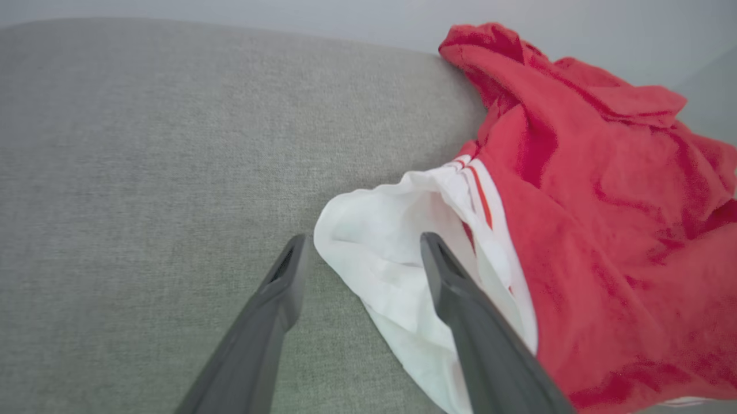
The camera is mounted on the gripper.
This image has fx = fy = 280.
depth excess of the spot at pixel (488,121) over the spot at pixel (630,347): 2.9 inches
the spot at pixel (173,150)/the spot at pixel (434,352) farther from lens: The spot at pixel (173,150)
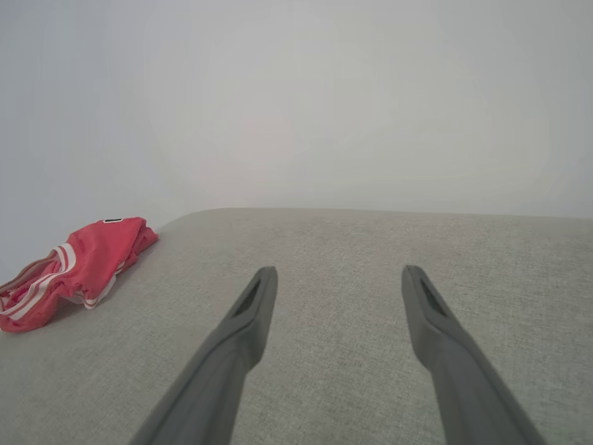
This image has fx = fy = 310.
depth excess of the spot at pixel (217,263) over the spot at pixel (94,371): 3.2 inches
the spot at pixel (75,353)/the spot at pixel (461,377) farther from lens: The spot at pixel (75,353)
